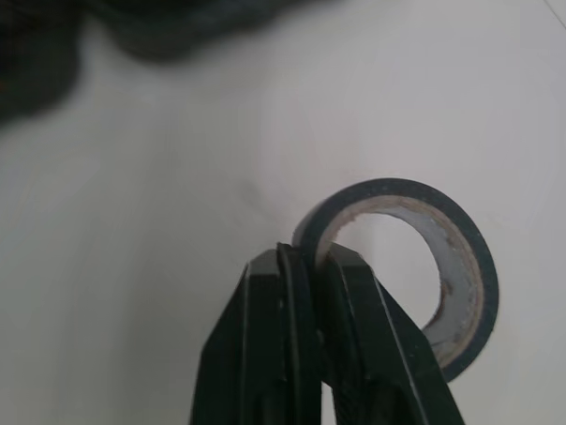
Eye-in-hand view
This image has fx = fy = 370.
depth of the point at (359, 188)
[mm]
87 mm
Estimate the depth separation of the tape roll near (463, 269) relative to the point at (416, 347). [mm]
27 mm
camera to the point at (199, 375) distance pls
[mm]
60 mm
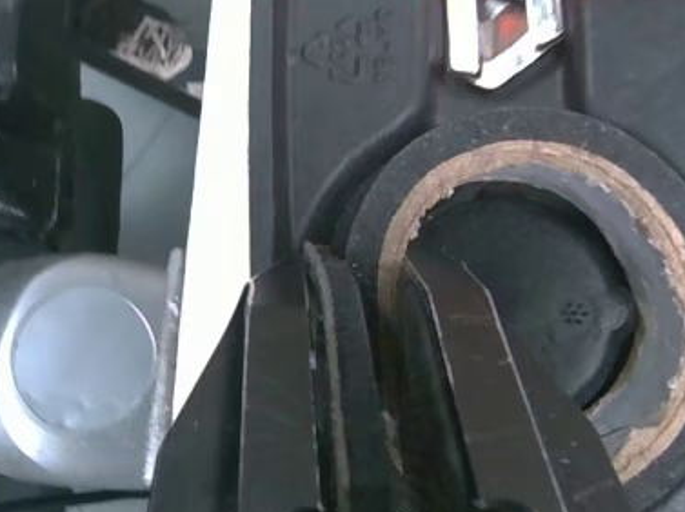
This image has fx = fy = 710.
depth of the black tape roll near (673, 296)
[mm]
96 mm
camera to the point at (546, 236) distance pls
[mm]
104 mm
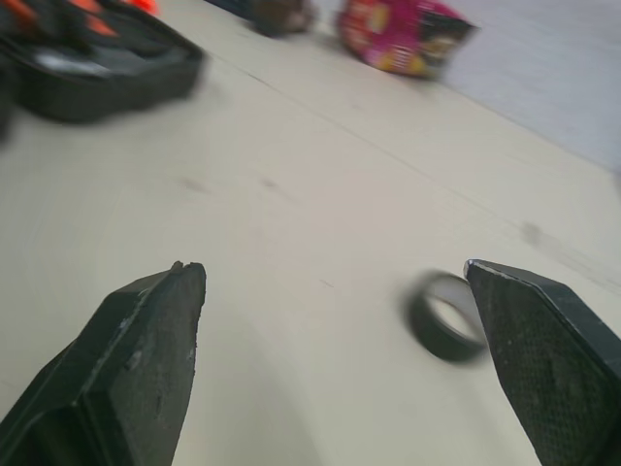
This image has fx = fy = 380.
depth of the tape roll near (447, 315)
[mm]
206 mm
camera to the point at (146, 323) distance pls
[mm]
63 mm
